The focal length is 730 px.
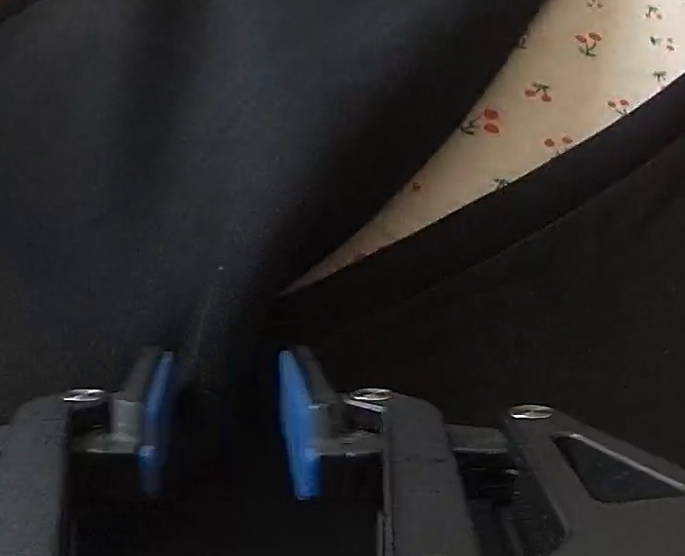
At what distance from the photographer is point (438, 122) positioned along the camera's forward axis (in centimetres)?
23.8

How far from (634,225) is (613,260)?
0.056ft

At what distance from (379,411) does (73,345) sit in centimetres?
9.4

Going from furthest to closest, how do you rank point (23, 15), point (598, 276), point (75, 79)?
point (23, 15)
point (75, 79)
point (598, 276)

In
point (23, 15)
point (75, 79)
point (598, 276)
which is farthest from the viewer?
point (23, 15)

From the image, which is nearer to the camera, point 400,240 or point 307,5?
point 400,240

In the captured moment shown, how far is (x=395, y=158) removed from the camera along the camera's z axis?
22.2cm

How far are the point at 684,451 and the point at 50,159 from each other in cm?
20.5

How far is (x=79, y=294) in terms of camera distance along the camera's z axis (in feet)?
0.584

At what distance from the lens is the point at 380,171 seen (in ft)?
0.712

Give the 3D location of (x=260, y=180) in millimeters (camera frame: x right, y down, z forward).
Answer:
(-22, -27, 197)

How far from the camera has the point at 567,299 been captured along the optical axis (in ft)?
0.641

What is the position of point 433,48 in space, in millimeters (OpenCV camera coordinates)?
(33, -78, 243)

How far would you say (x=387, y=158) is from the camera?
0.219 metres

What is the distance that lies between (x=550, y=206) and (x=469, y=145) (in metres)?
0.040

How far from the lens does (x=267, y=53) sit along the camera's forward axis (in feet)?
0.798

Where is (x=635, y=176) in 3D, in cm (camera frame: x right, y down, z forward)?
(9.7, -3.0, 22.5)

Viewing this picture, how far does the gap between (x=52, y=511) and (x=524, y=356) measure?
0.450 ft

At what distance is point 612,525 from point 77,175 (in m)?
0.188

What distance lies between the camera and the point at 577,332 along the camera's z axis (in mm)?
189

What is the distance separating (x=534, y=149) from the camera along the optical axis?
0.240 m

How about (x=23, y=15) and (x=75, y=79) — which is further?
(x=23, y=15)
